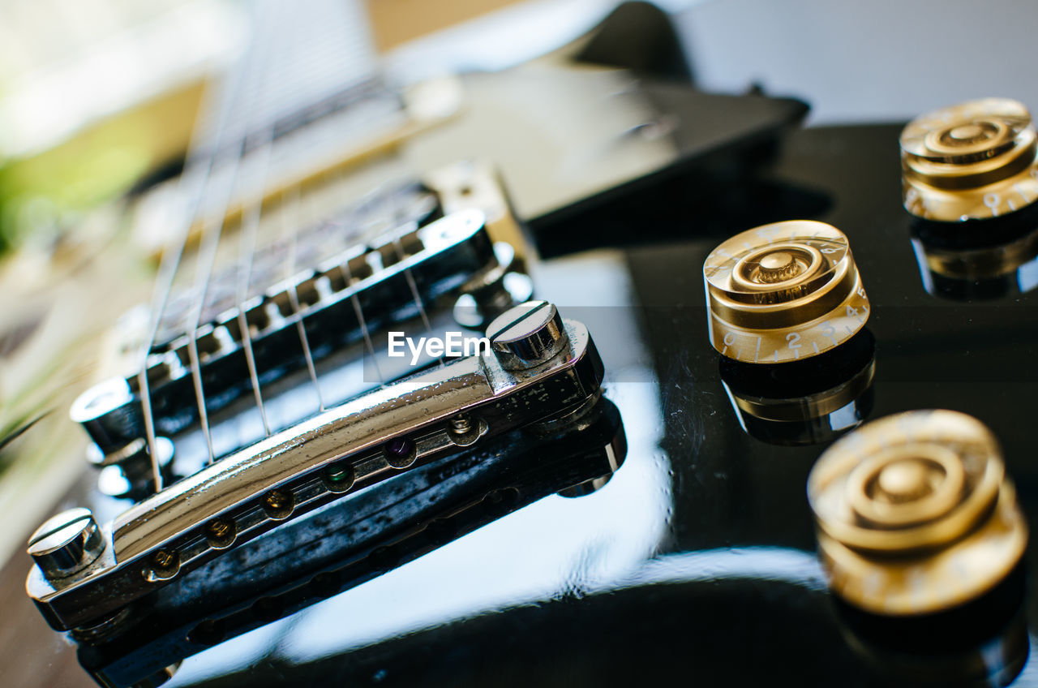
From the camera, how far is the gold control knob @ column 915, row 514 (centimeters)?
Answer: It's roughly 14.0 cm from the lens.
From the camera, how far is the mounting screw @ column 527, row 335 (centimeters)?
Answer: It's roughly 18.9 cm from the lens.
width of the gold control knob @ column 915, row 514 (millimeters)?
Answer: Close to 25 mm.
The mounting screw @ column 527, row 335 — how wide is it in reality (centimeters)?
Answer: Probably around 1.3 cm.
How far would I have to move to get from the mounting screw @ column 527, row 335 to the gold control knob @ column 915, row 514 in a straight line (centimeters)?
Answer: Approximately 7.2 cm.
